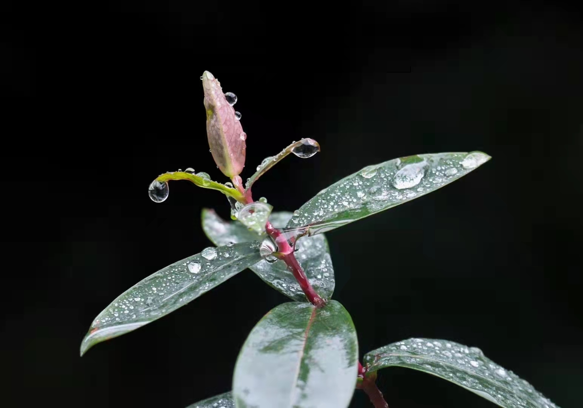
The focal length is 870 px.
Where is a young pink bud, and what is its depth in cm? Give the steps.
Location: (222, 129)
Endpoints: (206, 70), (234, 175)
Size in pixels = sqrt((234 - 206)**2 + (175 - 70)**2) = 109 px
Real size ~ 1.9 cm
Distance from the camera = focal length * real size / size in pixels = 870 * 1.9 / 109 = 15.2 cm
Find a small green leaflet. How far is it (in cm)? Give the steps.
Location: (382, 188)
Endpoints: (286, 227), (484, 153)
Size in pixels = sqrt((484 - 286)**2 + (227 - 153)**2) = 211 px
Real size ~ 3.8 cm
Distance from the camera = focal length * real size / size in pixels = 870 * 3.8 / 211 = 15.7 cm
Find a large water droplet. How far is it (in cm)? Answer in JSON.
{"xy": [409, 175], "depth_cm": 15.6}
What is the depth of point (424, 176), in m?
0.15
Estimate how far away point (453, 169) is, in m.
0.15
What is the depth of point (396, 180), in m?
0.16
